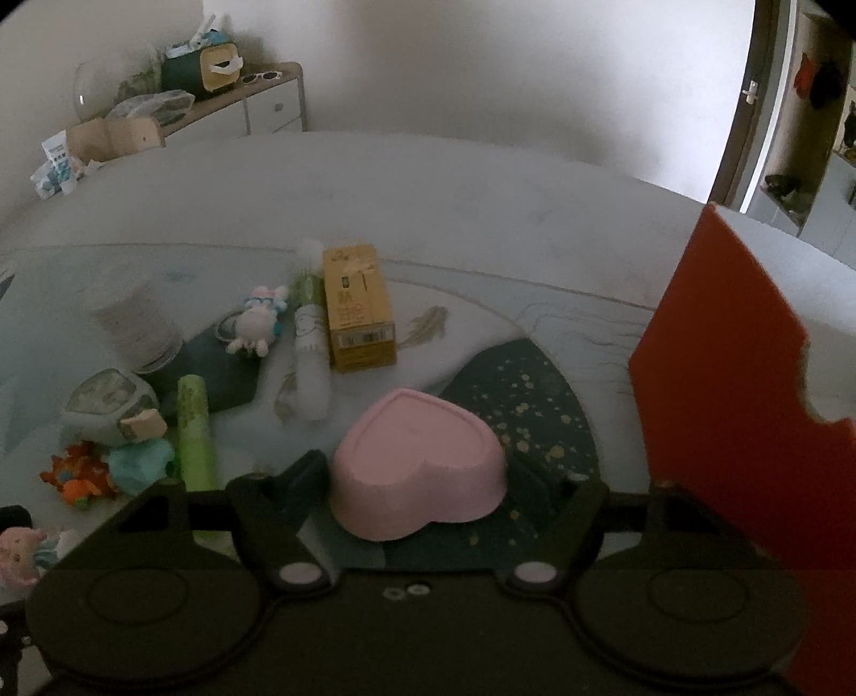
1. For a grab at the centre of this view, which way should the robot correct to get the green tube at 194,433, left or right?
left
2. Does a rightward nudge carry the green tube at 194,433 toward the centre or away from the centre of the image?
toward the centre
